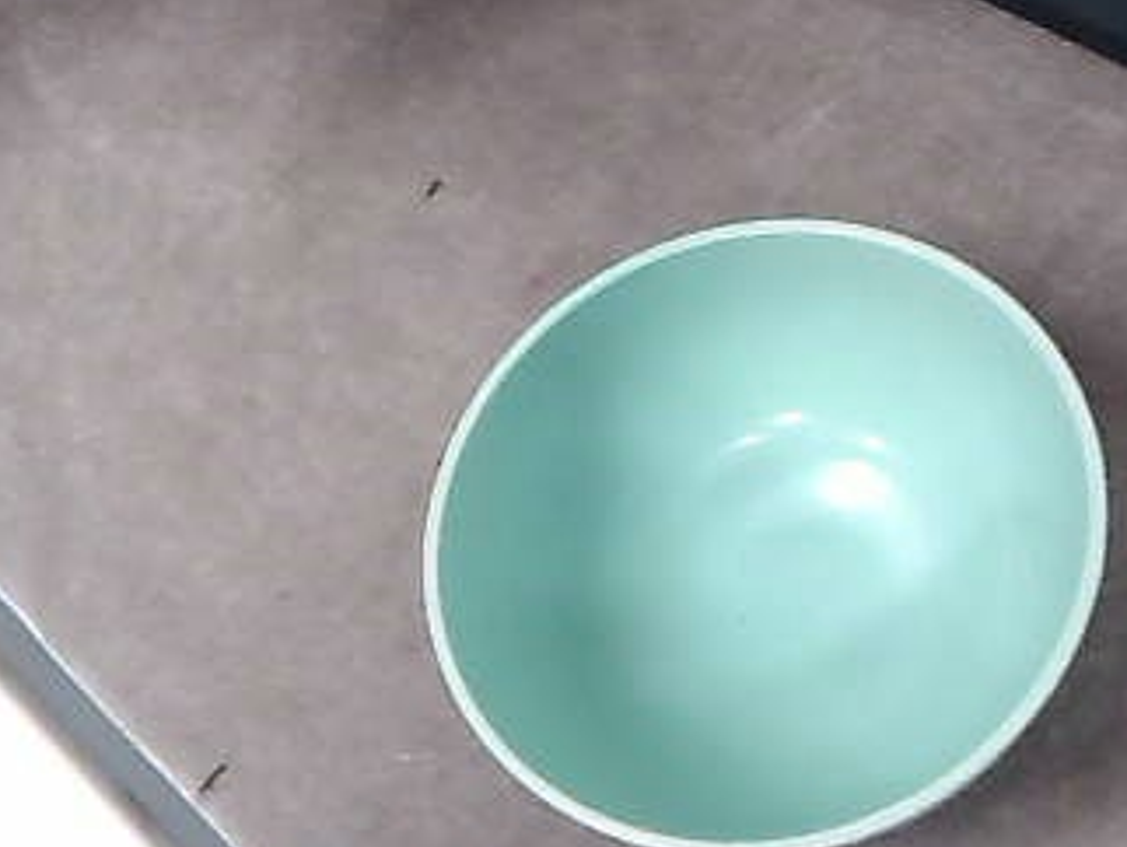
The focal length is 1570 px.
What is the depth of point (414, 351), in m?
0.385
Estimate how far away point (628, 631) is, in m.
0.336
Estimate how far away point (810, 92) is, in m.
0.366
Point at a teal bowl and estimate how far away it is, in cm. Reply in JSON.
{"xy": [764, 530], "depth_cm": 33.5}
